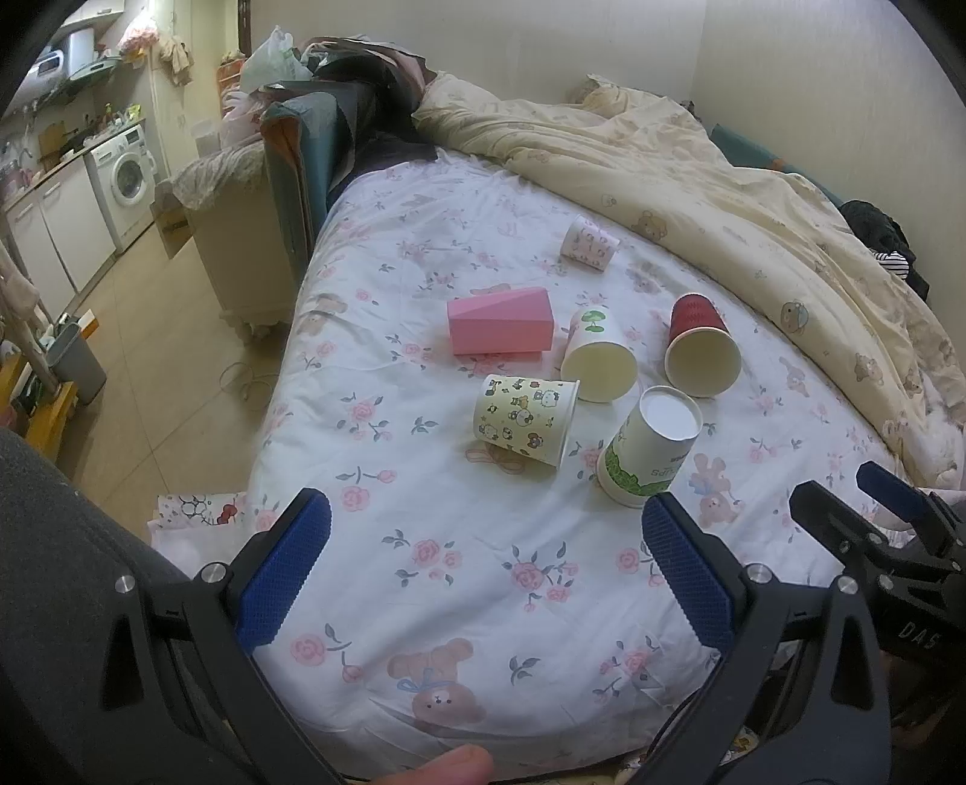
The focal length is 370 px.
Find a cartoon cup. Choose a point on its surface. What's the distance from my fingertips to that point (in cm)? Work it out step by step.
Where the fingertips would meet: pixel (484, 484), depth ≈ 13.1 cm
Cartoon cup: pixel (521, 415), depth ≈ 26.1 cm
Ahead = object depth − fingertip depth = 26.1 − 13.1 = 13.0 cm
Right of the fingertips ≈ 2.6 cm
Down from the fingertips ≈ -1.5 cm
Straight-line distance = √(ahead² + right² + down²) = √(13.0² + 2.6² + (-1.5)²) = 13.3 cm
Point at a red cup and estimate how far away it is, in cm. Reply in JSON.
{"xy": [702, 358], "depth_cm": 33.5}
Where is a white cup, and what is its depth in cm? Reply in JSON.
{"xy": [598, 358], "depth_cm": 31.1}
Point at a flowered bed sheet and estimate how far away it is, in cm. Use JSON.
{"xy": [481, 598], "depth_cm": 21.2}
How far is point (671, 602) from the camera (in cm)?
21.0
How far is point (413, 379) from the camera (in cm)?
33.3
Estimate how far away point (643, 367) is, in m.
0.38
